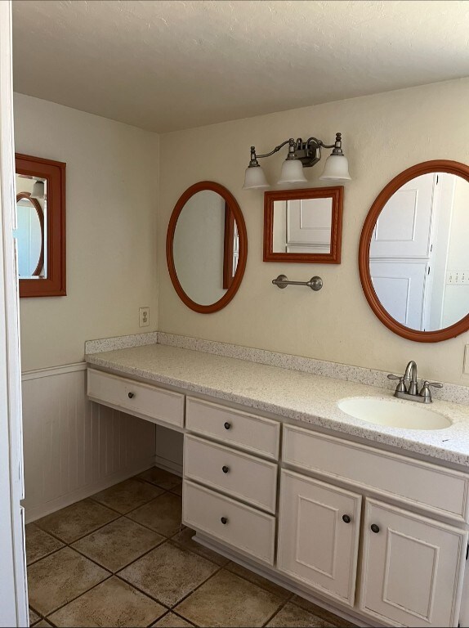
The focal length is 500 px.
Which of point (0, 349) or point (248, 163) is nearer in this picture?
point (0, 349)

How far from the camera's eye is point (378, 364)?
2.21 metres

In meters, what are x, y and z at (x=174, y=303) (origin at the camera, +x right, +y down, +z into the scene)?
(-0.36, -0.06, 2.98)

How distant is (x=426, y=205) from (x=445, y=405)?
809 mm

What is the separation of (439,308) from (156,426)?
1.89 metres

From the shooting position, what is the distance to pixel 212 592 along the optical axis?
79.0 inches

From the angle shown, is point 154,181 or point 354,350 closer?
point 354,350

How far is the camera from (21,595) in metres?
1.39

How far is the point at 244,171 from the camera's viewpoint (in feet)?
8.49

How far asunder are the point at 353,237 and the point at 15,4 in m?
1.52

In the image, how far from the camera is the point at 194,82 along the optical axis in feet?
6.73

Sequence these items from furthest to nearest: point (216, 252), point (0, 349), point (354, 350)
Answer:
point (216, 252), point (354, 350), point (0, 349)

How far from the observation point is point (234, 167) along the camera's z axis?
8.64 feet

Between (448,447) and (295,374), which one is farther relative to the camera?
(295,374)

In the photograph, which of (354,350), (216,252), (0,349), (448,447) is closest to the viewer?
(0,349)

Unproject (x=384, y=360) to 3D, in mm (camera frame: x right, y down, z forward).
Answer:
(659, 203, 2193)

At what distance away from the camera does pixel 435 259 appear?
2.03 metres

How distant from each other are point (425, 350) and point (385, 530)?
0.75 m

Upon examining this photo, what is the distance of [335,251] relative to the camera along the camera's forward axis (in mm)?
2285

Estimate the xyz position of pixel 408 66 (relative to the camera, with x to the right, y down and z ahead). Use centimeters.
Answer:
(64, -90, 182)

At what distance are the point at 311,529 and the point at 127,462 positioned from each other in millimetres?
1446

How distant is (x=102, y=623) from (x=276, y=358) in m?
1.34

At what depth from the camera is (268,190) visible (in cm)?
249
